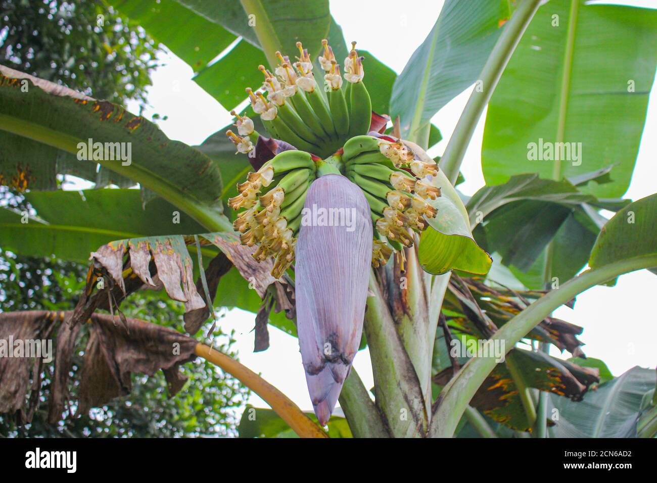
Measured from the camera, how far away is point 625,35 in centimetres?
221

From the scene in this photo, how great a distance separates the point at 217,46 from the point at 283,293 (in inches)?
47.8

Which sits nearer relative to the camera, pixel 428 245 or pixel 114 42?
pixel 428 245

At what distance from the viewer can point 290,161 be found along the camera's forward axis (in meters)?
1.04

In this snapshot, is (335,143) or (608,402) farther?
(608,402)

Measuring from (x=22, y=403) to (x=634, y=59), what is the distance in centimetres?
244

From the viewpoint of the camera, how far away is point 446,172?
1.56m

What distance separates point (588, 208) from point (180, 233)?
1483 mm

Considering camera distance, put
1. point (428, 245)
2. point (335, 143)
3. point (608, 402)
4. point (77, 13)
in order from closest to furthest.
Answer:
1. point (428, 245)
2. point (335, 143)
3. point (608, 402)
4. point (77, 13)

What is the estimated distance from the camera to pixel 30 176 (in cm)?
165

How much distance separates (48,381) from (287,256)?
78.3 inches

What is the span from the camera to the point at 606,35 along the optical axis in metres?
2.22

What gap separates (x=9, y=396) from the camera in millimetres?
1457

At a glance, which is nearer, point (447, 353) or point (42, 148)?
point (42, 148)

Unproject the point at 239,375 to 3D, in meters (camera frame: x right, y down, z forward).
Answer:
(-0.24, 0.36, 1.48)

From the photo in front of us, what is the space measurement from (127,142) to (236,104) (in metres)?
0.78

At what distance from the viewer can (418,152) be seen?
101 centimetres

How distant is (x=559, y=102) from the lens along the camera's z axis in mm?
2236

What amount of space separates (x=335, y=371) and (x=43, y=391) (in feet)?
7.43

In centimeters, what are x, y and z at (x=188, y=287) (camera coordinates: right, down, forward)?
(-30, 10, 120)

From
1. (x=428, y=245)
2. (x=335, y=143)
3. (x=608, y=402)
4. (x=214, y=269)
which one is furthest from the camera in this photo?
(x=608, y=402)

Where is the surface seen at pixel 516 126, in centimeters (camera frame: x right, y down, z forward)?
(77, -47, 226)

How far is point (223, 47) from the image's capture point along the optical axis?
208 centimetres
